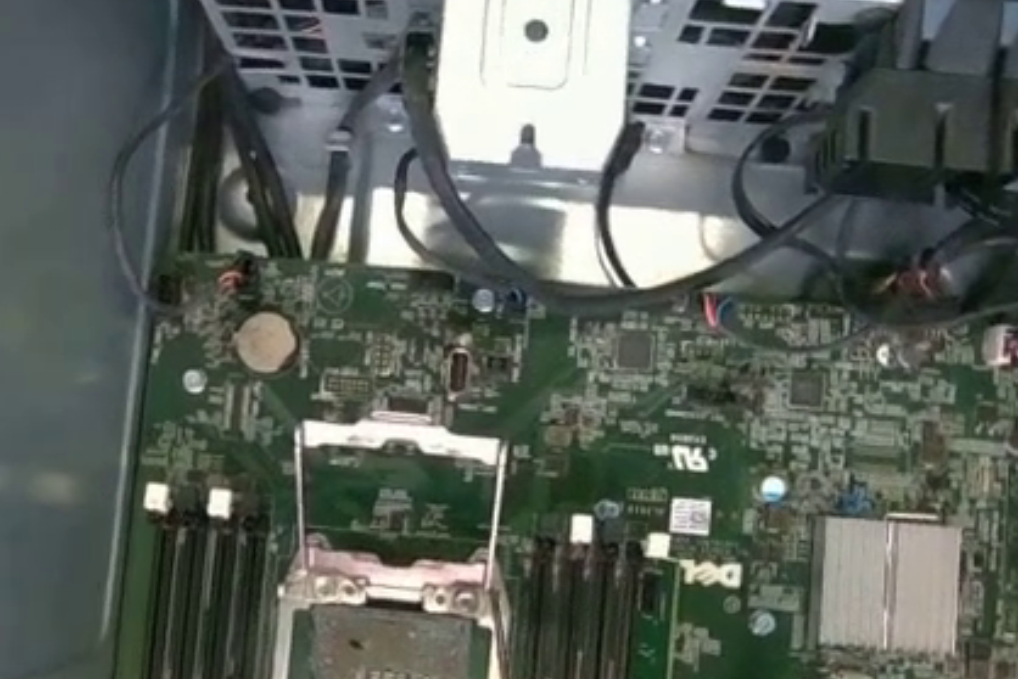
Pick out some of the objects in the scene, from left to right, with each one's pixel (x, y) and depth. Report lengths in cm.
1. black cable: [325, 237], 34.0 cm
2. black cable: [495, 268], 28.6 cm
3. black cable: [629, 142], 33.0 cm
4. silver heatsink: [892, 585], 30.7 cm

